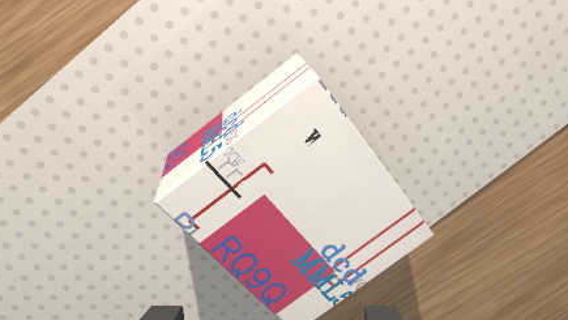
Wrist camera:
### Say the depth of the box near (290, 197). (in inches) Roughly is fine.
8 in

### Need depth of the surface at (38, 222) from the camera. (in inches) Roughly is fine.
10 in

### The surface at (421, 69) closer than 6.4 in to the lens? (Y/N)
N

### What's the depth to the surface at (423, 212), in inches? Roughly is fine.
11 in

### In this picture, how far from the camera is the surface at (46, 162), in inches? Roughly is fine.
10 in

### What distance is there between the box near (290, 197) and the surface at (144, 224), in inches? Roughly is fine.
4 in

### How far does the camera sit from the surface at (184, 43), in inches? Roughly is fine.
9 in

